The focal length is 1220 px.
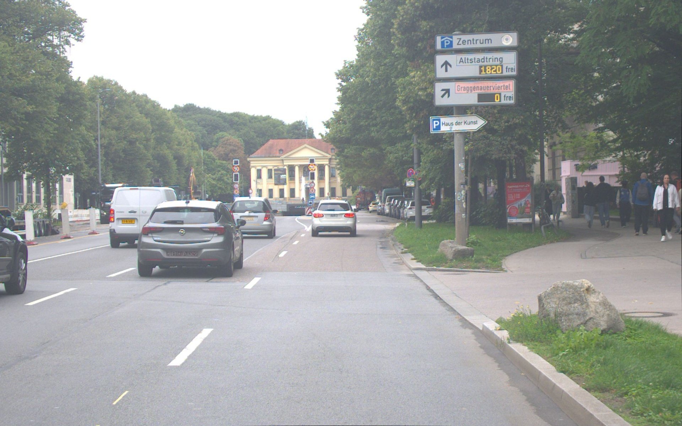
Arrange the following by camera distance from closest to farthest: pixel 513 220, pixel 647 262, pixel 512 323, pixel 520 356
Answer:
pixel 520 356 < pixel 512 323 < pixel 647 262 < pixel 513 220

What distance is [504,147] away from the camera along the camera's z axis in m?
34.3

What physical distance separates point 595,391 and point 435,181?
31.7 meters

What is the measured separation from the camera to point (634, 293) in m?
18.5

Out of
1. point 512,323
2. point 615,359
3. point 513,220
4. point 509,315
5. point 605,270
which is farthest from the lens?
point 513,220

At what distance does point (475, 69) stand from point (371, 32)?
2762 centimetres

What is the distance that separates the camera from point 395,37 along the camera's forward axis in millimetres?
42963

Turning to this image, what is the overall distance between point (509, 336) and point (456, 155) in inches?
910

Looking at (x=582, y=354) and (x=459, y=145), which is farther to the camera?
(x=459, y=145)

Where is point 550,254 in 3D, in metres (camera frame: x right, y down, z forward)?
(5.14, 1.10, 29.59)

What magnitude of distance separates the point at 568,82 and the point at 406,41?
586 cm

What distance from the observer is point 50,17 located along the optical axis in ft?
209

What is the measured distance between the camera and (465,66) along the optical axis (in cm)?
2567

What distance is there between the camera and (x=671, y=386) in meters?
8.50

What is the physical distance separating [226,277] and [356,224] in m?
23.1

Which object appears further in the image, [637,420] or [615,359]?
[615,359]

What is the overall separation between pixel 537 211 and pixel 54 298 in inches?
816

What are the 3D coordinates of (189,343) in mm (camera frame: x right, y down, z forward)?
(-1582, 1421, 12890)

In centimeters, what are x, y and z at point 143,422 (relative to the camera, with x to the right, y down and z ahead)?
(-133, 144, 827)

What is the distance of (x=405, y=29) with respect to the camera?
140ft

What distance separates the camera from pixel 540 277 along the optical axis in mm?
22695

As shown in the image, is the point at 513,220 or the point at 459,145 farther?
the point at 513,220

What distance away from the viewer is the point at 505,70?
83.4 feet
